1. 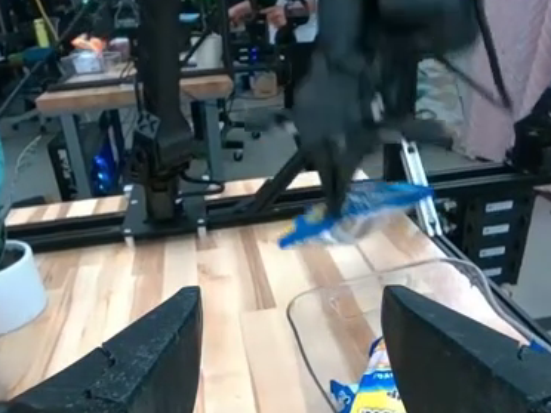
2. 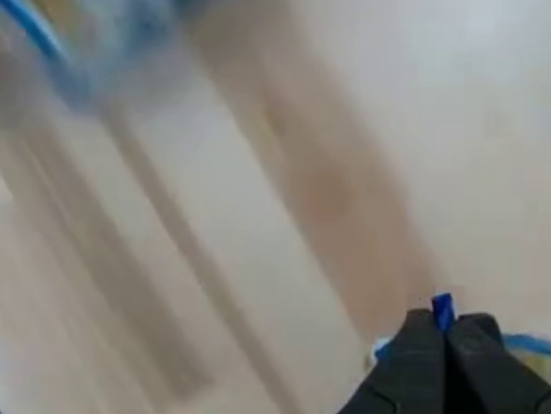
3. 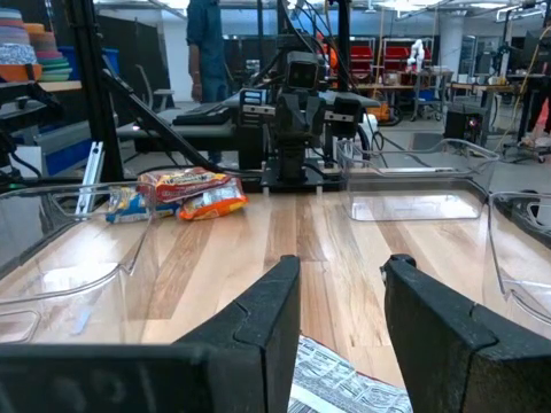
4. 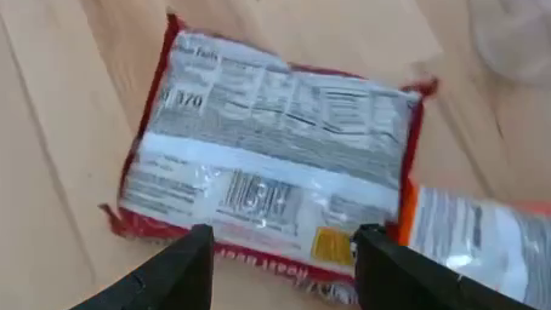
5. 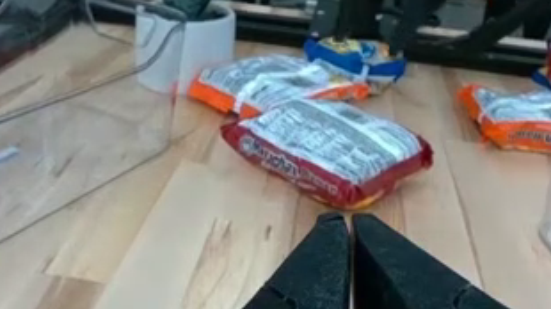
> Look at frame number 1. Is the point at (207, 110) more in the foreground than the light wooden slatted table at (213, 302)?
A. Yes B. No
B
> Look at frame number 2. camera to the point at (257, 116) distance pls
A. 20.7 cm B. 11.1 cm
A
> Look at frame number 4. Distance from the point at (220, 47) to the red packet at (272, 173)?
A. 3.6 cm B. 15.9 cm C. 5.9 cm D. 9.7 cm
C
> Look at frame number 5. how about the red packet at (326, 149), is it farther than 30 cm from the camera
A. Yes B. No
A
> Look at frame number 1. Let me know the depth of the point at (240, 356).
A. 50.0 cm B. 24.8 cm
A
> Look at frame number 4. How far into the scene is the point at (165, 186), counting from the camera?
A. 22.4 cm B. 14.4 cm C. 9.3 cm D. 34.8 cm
B
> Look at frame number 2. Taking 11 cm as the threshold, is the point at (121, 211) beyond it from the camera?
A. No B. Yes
B
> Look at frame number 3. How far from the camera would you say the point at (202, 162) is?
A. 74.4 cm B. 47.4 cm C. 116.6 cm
A
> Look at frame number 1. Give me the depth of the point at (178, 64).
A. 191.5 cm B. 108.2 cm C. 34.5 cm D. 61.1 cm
D
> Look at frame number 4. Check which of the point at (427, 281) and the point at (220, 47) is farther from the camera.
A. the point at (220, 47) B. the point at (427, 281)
A
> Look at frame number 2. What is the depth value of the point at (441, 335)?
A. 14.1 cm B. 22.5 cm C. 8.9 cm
C
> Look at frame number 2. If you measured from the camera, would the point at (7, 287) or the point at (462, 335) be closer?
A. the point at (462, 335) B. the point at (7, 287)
A
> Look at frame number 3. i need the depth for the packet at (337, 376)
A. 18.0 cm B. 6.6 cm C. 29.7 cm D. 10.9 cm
C
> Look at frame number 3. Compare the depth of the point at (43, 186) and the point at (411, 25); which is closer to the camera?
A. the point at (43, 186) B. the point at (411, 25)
A
